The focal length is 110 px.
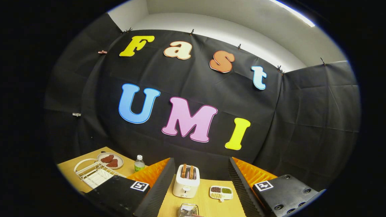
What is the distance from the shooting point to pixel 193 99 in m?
0.79

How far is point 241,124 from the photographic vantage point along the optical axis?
2.654 ft

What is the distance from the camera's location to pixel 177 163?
726mm

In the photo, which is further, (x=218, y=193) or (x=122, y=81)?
(x=122, y=81)

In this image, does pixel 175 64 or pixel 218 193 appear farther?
pixel 175 64

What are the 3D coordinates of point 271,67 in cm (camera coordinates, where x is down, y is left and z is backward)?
(-53.8, -83.2, -88.5)

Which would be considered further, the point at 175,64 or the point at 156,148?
the point at 175,64

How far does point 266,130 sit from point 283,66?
0.99m

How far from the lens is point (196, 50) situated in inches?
32.52

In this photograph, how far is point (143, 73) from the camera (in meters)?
0.77

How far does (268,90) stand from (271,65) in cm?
37.4

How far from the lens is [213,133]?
0.78 meters

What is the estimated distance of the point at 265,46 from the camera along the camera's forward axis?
0.96m

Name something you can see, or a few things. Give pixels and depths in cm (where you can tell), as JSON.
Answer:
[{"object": "small clear basket", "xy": [187, 211]}, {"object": "green-labelled bottle", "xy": [139, 163], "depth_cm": 45.3}, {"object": "wooden table", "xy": [218, 213]}, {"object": "white wire dish rack", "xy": [94, 174]}, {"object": "round plate", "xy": [110, 160]}, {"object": "white toaster", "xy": [186, 181], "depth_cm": 40.8}]

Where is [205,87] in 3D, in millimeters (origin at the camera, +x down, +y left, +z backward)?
(-188, -97, -808)

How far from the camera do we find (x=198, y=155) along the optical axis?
74.9 centimetres

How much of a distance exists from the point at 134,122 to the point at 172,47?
2.512 ft

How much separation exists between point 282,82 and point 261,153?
2.955 ft
